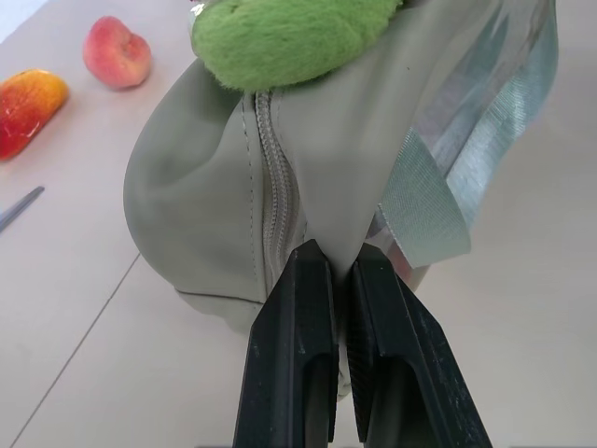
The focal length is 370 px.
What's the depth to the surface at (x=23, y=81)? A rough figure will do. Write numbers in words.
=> thirty-four centimetres
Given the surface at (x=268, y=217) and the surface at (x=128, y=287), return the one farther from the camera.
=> the surface at (x=128, y=287)
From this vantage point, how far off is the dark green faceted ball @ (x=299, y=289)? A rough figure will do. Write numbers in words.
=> not in this picture
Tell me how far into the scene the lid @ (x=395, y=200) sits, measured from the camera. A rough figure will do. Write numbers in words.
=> not in the image
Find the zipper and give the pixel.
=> (x=275, y=201)
